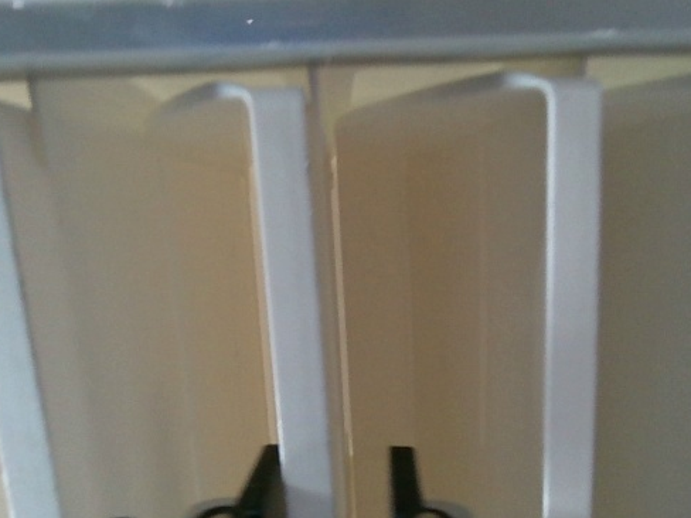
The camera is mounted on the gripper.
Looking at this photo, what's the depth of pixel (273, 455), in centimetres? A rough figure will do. 15 centimetres
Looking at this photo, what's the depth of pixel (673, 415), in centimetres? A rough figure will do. 19 centimetres
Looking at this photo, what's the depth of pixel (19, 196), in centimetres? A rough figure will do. 13 centimetres
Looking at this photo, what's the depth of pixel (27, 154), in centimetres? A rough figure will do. 13 centimetres
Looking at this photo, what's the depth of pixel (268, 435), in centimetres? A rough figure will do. 33 centimetres
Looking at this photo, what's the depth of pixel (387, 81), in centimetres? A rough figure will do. 13 centimetres
